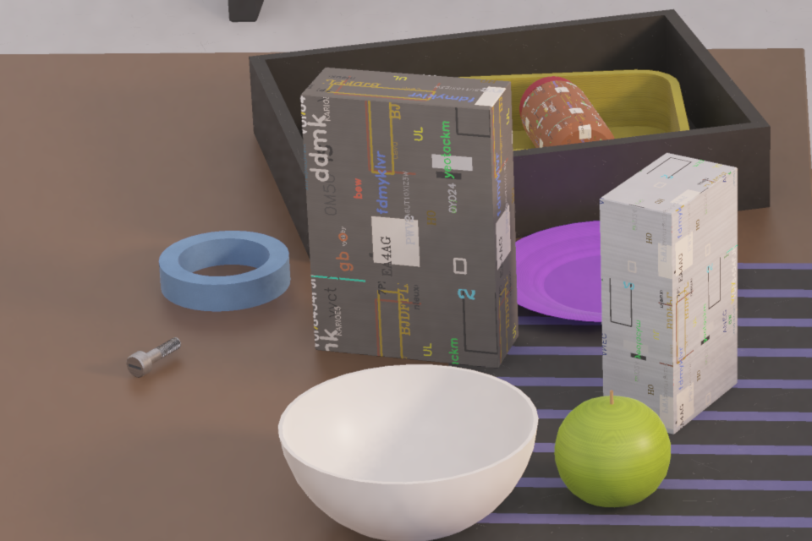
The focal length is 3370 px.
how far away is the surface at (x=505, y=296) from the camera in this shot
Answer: About 2.63m.
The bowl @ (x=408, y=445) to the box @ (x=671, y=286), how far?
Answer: About 0.22m.
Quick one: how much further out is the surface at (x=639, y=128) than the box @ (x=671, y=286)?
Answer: About 0.58m.
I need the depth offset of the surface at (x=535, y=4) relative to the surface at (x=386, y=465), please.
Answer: About 2.90m.
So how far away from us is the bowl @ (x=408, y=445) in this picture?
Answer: About 2.47m.
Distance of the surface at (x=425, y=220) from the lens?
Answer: About 2.59m.
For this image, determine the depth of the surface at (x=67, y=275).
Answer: About 2.82m.
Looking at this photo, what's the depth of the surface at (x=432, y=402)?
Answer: About 2.47m.
